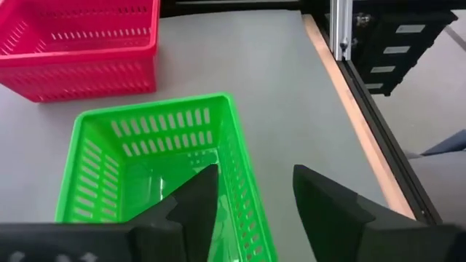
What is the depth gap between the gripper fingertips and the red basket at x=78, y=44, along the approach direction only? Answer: ~210 mm
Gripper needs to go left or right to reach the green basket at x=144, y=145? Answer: left
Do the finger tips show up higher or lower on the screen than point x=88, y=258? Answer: higher
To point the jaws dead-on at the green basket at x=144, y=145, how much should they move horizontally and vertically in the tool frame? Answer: left 86 mm, then down 21 mm
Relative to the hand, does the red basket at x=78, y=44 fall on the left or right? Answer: left
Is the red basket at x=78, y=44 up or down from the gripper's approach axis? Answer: up
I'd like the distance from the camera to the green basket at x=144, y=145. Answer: ~197 mm
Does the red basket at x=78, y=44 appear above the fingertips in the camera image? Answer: yes
